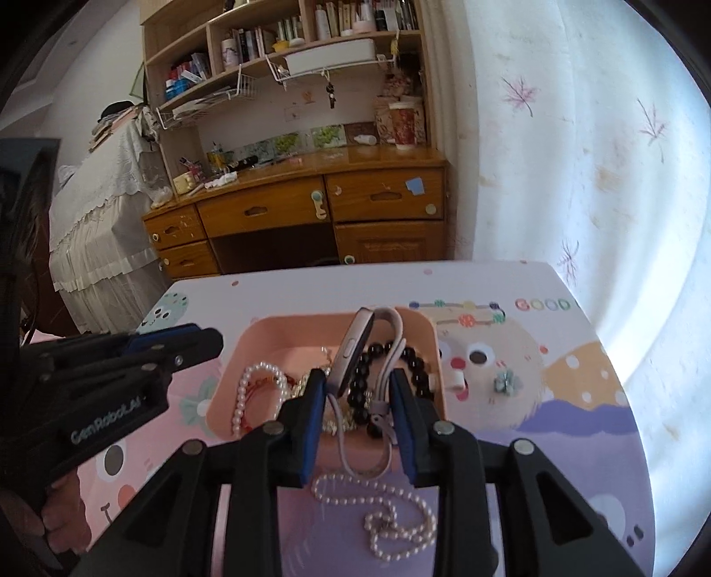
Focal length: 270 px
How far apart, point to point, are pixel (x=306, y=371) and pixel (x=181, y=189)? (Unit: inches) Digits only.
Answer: 42.8
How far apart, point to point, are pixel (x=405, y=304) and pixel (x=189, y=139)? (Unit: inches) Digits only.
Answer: 57.1
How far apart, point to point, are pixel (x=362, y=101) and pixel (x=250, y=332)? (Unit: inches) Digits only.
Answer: 45.7
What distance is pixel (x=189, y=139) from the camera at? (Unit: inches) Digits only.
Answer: 40.1
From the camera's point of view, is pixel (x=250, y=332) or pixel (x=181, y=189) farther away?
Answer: pixel (x=181, y=189)
